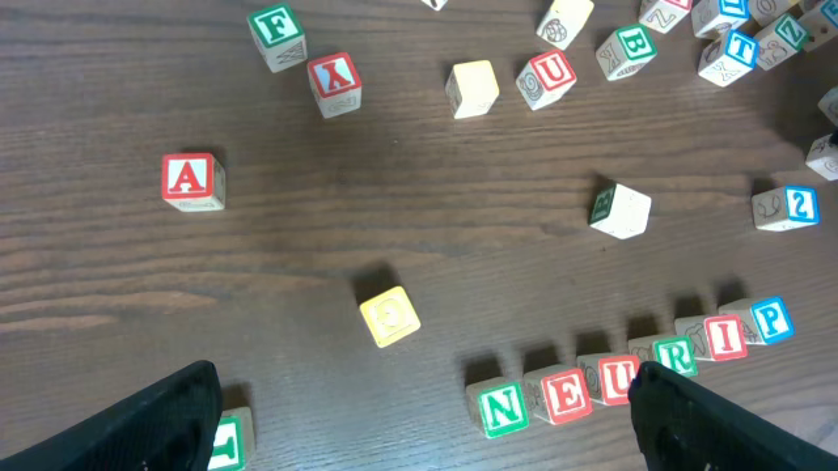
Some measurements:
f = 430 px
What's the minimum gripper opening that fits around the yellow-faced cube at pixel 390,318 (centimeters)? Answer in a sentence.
Side to side, the width of the yellow-faced cube at pixel 390,318 is about 3.0 centimeters.
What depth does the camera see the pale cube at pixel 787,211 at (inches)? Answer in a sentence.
The camera sees the pale cube at pixel 787,211 at a depth of 13.3 inches.
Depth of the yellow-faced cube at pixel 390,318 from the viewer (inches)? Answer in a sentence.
The yellow-faced cube at pixel 390,318 sits 10.6 inches from the camera.
